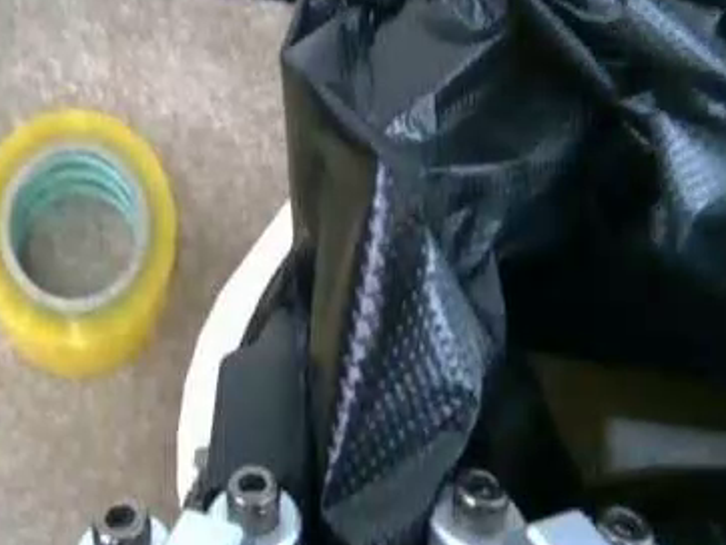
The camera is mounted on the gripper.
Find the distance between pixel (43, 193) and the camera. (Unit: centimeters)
About 39 cm.
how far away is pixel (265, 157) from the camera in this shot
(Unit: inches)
About 18 in.
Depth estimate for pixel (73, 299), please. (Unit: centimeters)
About 38 cm.
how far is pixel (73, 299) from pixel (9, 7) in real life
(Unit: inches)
About 7 in.
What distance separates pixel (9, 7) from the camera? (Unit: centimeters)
About 44 cm.
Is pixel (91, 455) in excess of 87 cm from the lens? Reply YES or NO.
NO.
